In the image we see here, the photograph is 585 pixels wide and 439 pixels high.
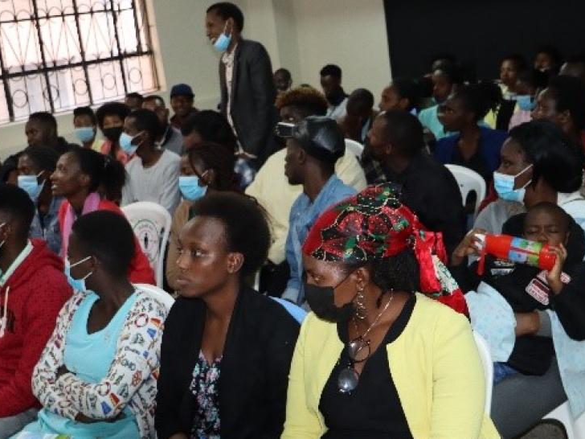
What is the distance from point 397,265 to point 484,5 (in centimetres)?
739

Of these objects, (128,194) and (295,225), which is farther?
(128,194)

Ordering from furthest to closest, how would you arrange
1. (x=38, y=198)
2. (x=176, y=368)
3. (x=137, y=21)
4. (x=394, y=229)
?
(x=137, y=21) → (x=38, y=198) → (x=176, y=368) → (x=394, y=229)

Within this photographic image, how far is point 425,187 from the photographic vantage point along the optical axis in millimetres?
3786

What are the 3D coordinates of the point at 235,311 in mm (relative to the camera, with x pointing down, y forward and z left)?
(235, 2381, 145)

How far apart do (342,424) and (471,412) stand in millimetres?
299

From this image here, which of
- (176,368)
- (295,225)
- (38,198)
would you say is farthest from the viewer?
(38,198)

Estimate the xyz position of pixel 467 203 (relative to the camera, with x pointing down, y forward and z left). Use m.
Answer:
(-0.08, 4.31, -0.80)

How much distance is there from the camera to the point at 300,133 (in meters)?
3.56

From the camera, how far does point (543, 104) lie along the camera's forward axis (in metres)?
3.93

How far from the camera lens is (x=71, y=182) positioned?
3.87 metres

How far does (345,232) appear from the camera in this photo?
2.03m

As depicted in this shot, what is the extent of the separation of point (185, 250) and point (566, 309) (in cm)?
105

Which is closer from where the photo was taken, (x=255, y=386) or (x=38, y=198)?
(x=255, y=386)

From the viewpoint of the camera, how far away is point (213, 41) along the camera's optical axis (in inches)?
225

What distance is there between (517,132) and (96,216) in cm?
141

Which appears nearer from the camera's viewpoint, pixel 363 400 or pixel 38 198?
pixel 363 400

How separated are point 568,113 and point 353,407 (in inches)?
89.0

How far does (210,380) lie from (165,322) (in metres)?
0.21

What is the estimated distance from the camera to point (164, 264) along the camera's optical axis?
4086mm

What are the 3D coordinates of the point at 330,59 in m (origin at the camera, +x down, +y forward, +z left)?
(-1.75, 10.19, -0.42)

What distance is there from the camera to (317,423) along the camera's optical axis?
2151mm

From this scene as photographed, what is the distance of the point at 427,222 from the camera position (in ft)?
12.2
